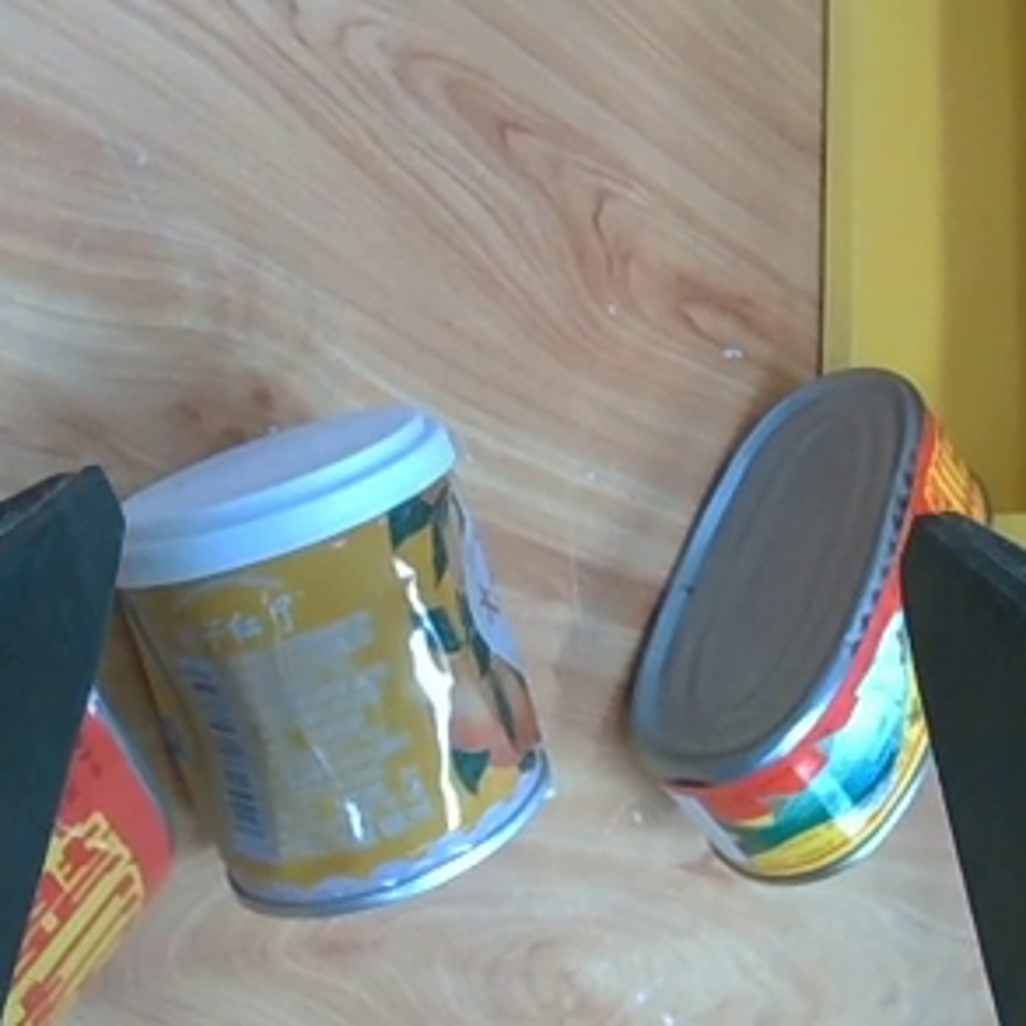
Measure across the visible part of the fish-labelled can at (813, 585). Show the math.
Real span ≈ 14.5 cm
Edge pixels: (744, 874), (864, 374)
Span in pixels = sqrt((864 - 744)^2 + (874 - 374)^2) = 514 px
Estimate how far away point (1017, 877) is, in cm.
11.6
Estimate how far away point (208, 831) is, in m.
0.251
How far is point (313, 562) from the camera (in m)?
0.225
